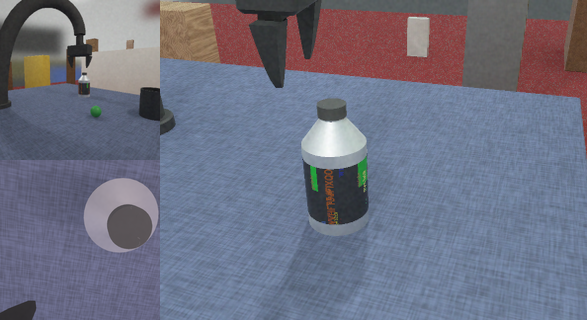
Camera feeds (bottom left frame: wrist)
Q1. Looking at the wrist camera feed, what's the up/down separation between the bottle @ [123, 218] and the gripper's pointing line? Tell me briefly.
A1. 4.7 cm up in the tool frame.

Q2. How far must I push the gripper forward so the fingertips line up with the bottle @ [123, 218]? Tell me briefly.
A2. Looks like 2.6 cm.

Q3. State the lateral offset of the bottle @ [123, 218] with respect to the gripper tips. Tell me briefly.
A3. Approximately 0.7 cm to the right.

